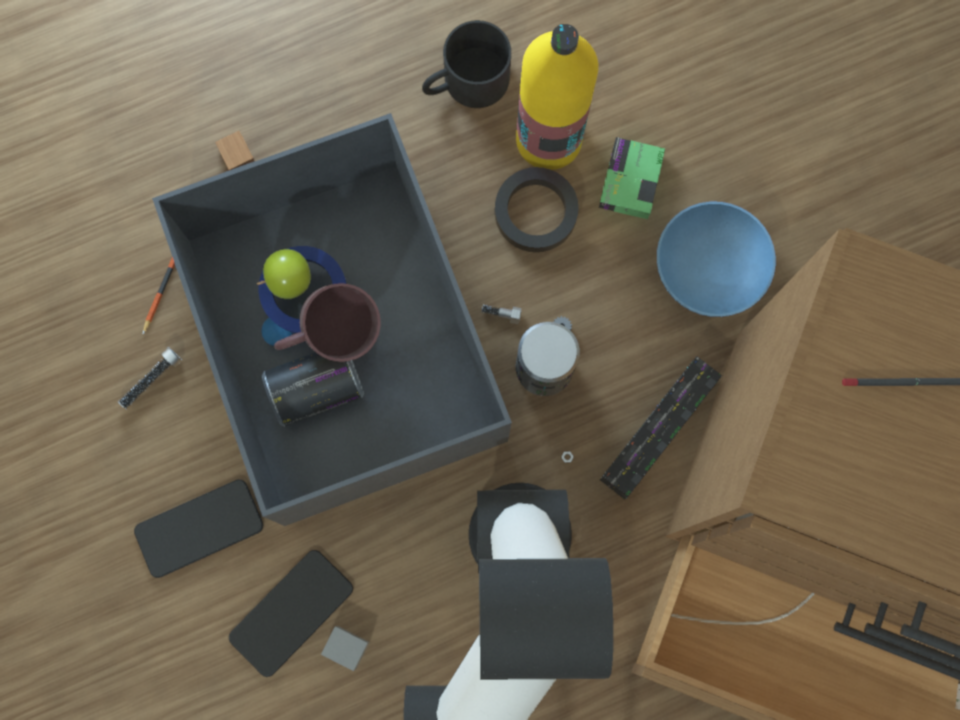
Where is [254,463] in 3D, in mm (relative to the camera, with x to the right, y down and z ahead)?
(-263, 121, 1502)

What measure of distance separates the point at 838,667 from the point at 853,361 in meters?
0.548

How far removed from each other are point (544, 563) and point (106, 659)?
767mm

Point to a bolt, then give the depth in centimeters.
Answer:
(504, 313), 165.4 centimeters

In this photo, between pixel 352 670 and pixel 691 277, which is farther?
pixel 691 277

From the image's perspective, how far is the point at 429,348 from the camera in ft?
5.437

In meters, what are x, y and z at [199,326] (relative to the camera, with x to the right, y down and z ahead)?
(-0.324, -0.039, 1.491)

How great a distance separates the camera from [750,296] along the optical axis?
1651mm

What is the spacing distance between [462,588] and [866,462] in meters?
0.605

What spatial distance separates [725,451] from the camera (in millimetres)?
1378

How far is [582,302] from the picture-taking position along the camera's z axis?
167.2 cm

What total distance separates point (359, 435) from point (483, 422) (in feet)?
0.519

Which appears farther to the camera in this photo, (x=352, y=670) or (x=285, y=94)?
(x=285, y=94)

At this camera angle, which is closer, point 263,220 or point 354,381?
point 354,381

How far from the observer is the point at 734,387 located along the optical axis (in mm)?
1505

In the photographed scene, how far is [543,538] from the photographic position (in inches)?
49.11

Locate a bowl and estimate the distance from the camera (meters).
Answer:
(715, 259), 1.680 meters

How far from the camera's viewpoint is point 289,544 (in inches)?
63.47

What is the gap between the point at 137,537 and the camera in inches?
63.18
